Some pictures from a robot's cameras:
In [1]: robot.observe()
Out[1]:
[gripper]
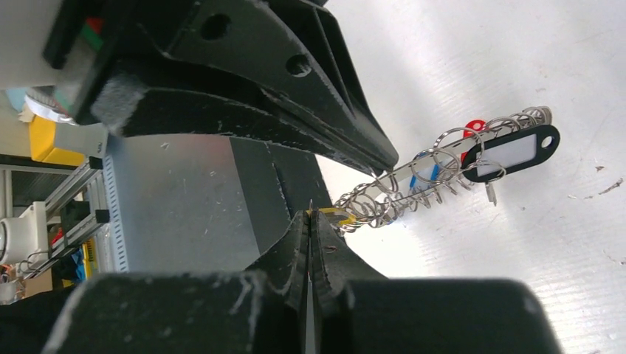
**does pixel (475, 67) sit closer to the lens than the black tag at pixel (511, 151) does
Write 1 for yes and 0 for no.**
0

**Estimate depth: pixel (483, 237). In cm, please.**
28.4 cm

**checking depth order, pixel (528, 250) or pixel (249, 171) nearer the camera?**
pixel (528, 250)

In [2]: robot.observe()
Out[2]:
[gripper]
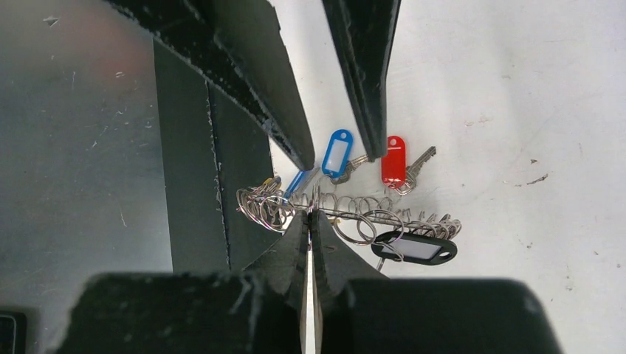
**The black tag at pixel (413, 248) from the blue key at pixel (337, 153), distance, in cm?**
14.8 cm

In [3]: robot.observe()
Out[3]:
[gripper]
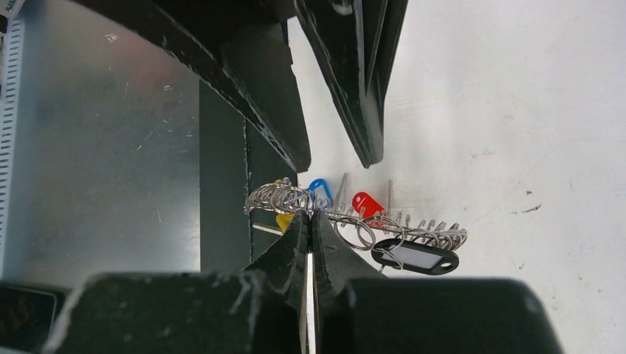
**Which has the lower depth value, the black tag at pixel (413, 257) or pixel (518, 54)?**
the black tag at pixel (413, 257)

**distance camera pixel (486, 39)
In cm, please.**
33.2 cm

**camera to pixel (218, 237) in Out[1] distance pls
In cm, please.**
47.4 cm

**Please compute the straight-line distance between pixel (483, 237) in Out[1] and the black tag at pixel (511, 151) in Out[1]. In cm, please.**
16.0 cm

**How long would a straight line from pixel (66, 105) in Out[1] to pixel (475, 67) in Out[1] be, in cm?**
31.9 cm

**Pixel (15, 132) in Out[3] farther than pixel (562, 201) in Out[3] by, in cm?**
20.3 cm

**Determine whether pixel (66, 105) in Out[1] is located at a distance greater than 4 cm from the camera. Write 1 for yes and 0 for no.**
1

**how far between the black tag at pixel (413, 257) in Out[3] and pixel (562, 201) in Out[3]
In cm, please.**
22.1 cm

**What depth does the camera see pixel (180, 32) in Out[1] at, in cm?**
7.1 cm

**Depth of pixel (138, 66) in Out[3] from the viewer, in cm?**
45.0 cm

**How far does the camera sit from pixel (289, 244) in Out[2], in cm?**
9.9 cm

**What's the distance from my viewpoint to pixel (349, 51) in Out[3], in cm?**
10.4 cm

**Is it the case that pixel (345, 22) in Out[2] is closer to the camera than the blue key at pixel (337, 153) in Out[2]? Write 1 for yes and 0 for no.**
1

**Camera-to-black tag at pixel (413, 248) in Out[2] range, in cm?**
16.3 cm

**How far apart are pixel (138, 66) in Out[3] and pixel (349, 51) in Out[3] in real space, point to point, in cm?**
44.9 cm

